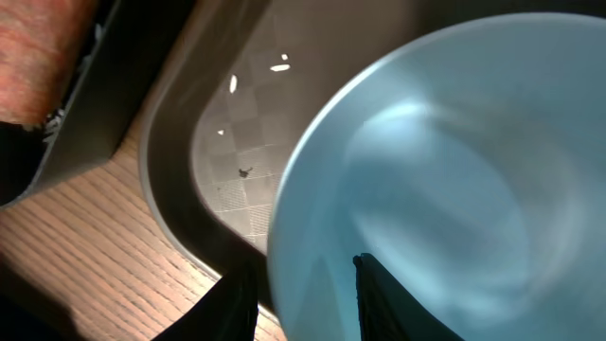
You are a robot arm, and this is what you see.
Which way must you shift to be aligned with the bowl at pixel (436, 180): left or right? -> right
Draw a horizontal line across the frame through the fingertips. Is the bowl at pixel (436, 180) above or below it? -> above
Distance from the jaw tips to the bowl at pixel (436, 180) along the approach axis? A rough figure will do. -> roughly 0.03 m
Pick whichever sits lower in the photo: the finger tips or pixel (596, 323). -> pixel (596, 323)
